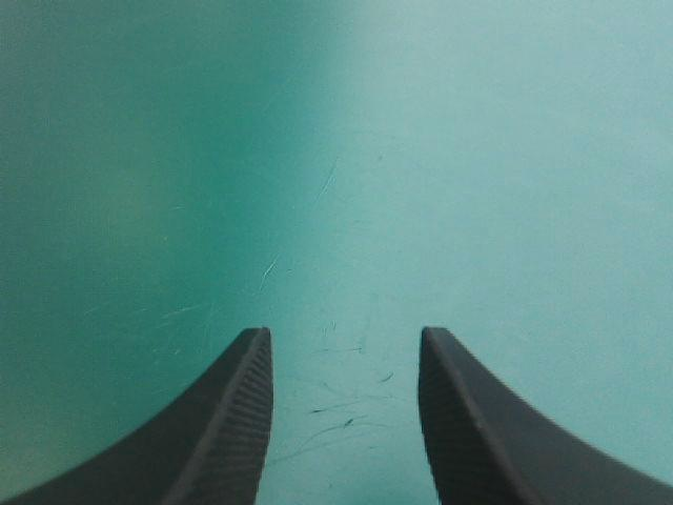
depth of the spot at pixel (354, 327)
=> I'd estimate 12.5 inches.
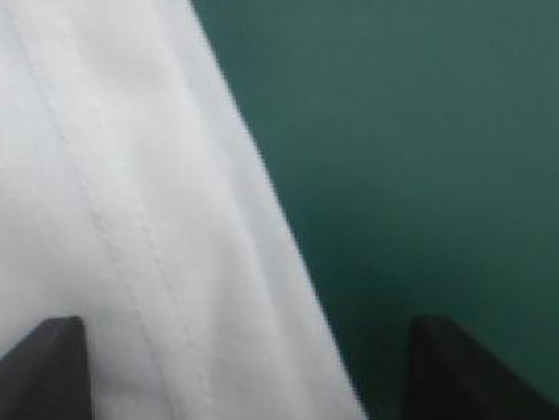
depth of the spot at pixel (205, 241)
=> I'd estimate 4.7 inches.
